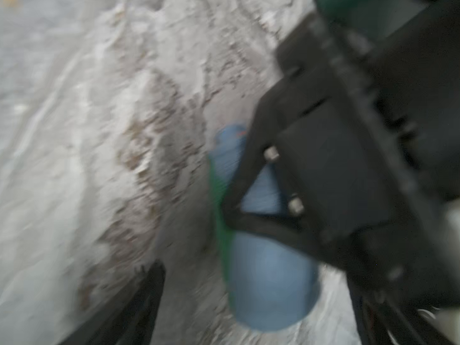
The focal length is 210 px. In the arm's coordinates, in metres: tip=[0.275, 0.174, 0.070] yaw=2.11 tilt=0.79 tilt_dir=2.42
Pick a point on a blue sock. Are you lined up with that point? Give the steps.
Blue sock: at (268, 279)
Where the gripper would land if it went straight down: (188, 218)
Error right in the picture ≈ 0.014 m
Error up in the picture ≈ -0.014 m
Picture right, in the arm's axes = (cos(yaw), sin(yaw)) = (cos(2.11), sin(2.11)) = (-0.513, 0.858)
Picture up, in the arm's axes = (-sin(yaw), cos(yaw)) = (-0.858, -0.513)
Move = error right × picture right + error up × picture up = 0.014 × (-0.513, 0.858) + (-0.014) × (-0.858, -0.513) = (0.005, 0.019) m
Target = tip + move = (0.275, 0.174) + (0.005, 0.019) = (0.280, 0.193) m
Distance to move = √(0.005² + 0.019²) = 0.01965 m
Lined up (within 0.02 m)? 0.01965 < 0.02, so yes
